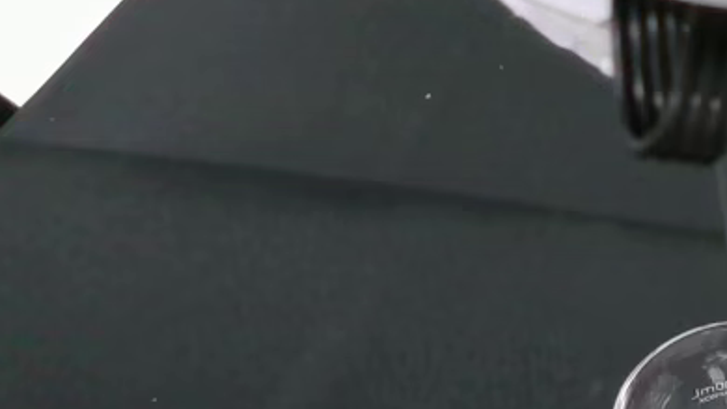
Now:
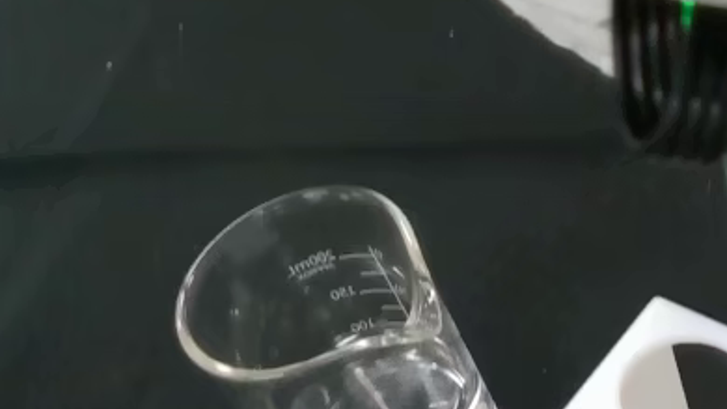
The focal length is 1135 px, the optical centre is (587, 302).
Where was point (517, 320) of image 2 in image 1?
out of view
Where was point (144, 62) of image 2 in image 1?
[464, 100]
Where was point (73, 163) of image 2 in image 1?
[393, 197]
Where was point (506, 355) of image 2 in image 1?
out of view
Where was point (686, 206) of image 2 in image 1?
out of view
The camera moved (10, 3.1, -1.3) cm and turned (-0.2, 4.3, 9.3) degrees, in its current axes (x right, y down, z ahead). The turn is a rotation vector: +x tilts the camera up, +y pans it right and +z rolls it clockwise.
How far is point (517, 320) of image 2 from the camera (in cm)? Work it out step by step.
Match in image 1: out of view, so can't triangulate
Depth by eye ~ 41.2 cm
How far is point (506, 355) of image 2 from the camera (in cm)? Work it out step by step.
Match in image 1: out of view, so can't triangulate
Depth by eye ~ 40.3 cm
